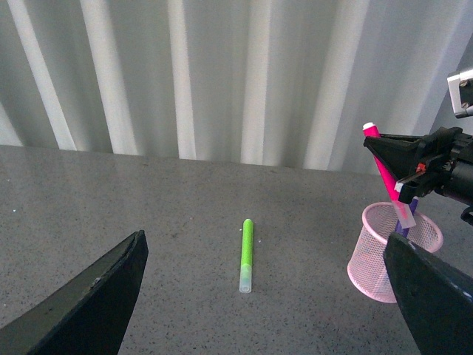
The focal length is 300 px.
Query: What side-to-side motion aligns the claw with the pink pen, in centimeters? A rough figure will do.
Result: Right: 13 centimeters.
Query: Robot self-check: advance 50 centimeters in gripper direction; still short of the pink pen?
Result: Nope.
